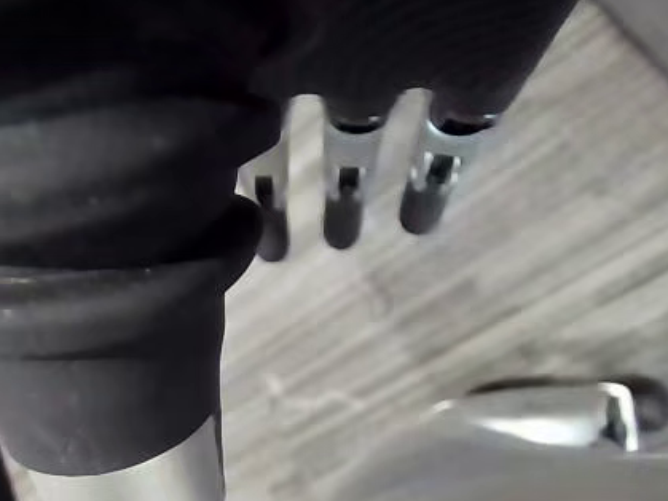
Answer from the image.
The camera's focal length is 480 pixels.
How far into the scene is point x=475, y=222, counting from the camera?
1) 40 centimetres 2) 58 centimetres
2)
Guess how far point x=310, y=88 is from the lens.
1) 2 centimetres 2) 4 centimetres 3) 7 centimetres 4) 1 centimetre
3)
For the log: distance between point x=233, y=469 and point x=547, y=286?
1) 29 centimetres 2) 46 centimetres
2)
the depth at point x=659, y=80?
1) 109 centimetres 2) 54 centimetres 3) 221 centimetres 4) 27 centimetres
2)
